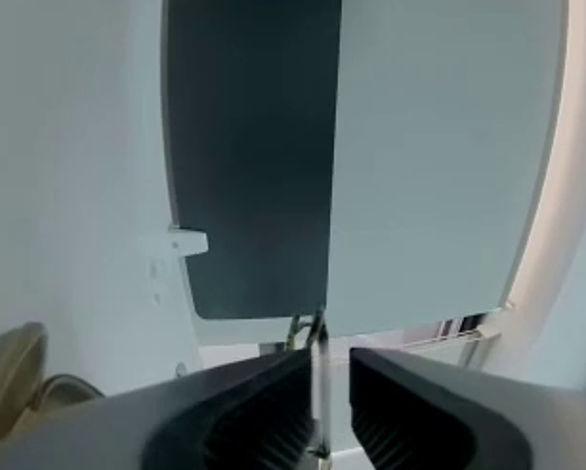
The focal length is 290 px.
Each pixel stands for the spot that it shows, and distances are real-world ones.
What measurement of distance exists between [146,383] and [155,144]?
12.26 inches

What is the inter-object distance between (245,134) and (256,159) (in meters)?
0.04

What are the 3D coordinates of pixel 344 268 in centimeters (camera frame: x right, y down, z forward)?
(13.1, 8.7, 73.4)

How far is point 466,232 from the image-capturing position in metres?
0.72

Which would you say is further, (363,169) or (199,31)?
(363,169)

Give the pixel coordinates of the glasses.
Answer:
(317,337)

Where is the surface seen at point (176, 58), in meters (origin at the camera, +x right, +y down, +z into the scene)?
(-0.167, -0.238, 0.351)

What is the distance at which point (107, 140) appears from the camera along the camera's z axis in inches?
10.59

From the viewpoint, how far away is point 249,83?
368mm

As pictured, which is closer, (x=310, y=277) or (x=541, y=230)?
(x=310, y=277)

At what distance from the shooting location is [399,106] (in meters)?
0.57

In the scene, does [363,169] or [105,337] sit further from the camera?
[363,169]

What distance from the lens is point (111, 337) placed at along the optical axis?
0.901 feet

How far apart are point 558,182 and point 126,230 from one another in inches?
41.97

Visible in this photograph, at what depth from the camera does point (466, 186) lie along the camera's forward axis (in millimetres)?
660

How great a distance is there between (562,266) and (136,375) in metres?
1.07

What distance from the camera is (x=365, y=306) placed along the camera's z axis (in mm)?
796

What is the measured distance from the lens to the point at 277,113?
1.265ft
